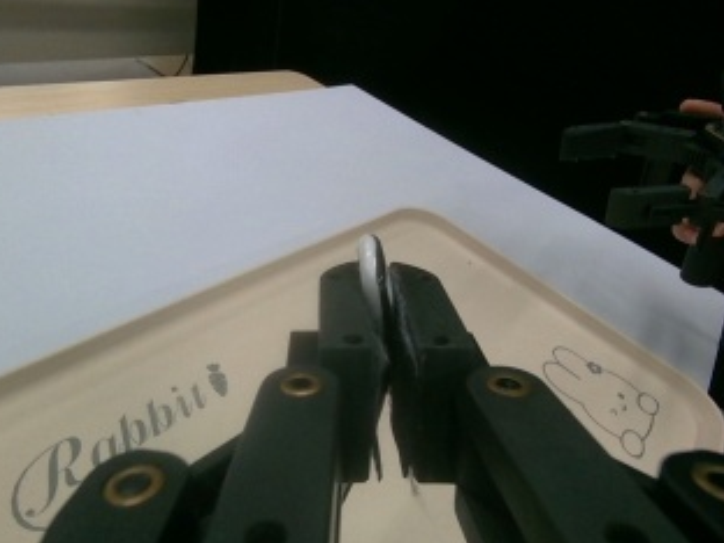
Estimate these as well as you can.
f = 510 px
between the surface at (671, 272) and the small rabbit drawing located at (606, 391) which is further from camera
The surface at (671, 272)
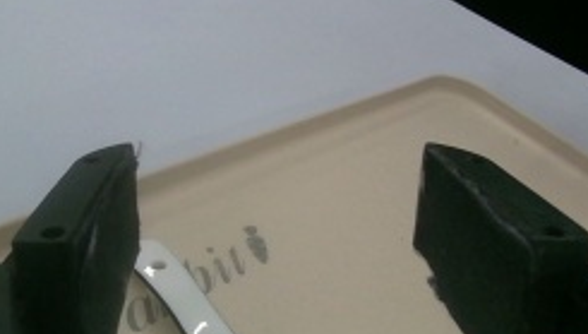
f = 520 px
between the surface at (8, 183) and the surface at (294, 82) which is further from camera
The surface at (294, 82)
